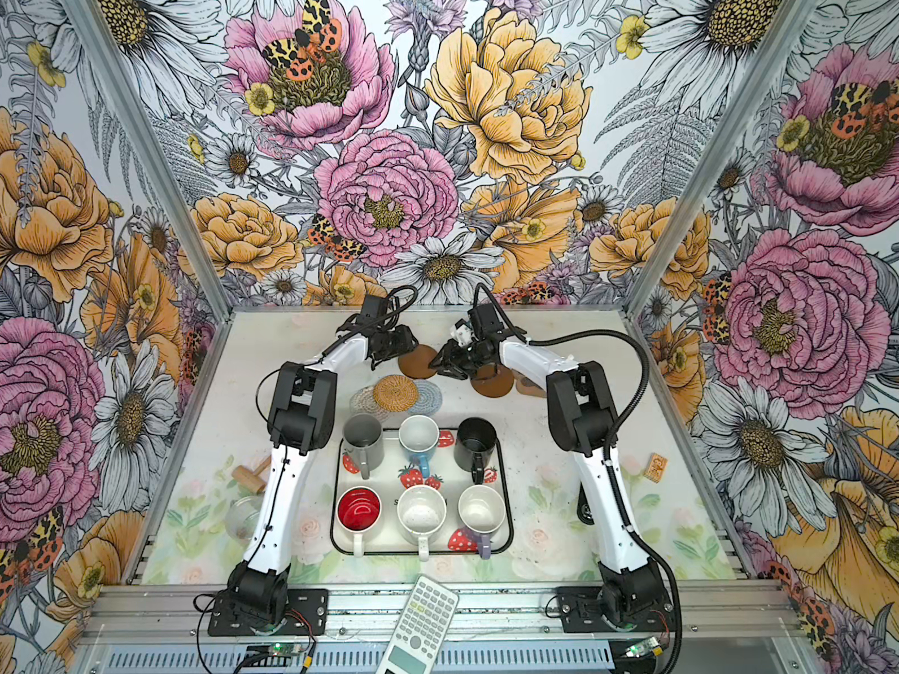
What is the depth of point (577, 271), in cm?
120.3
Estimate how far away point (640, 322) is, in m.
1.264
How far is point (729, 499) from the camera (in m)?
0.910
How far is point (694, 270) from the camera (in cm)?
102.9
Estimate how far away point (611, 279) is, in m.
1.225
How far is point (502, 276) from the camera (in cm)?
121.1
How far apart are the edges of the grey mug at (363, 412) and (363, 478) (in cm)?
13.0
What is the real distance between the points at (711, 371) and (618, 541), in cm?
52.7
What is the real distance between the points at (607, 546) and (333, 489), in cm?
51.7
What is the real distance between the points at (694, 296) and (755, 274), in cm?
18.6
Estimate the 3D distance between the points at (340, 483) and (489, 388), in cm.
42.9
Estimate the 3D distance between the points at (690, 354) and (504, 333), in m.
0.515
